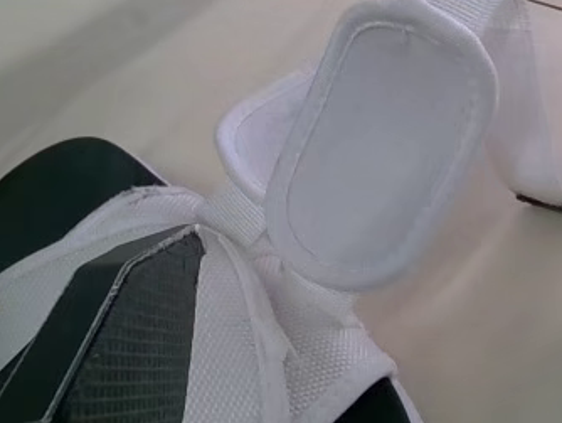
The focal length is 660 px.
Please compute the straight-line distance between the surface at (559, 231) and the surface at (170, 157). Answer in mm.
approx 176 mm

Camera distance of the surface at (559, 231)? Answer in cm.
Estimated at 20.3 cm.

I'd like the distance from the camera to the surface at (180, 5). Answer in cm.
40.6 cm, roughly.

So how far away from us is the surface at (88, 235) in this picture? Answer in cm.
Maybe 21.2 cm.

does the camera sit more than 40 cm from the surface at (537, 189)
no

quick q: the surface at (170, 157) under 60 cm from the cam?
yes

